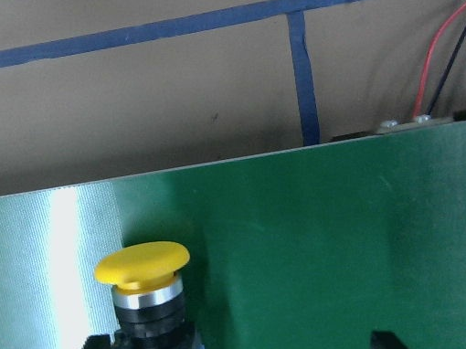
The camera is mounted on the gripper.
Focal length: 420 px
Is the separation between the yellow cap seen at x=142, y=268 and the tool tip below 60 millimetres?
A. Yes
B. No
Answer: A.
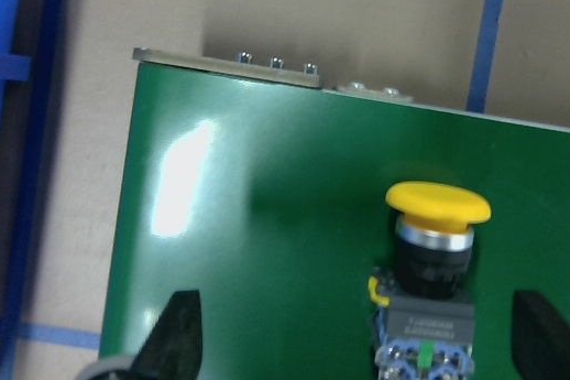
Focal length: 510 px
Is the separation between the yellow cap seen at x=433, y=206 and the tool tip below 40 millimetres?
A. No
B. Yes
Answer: A.
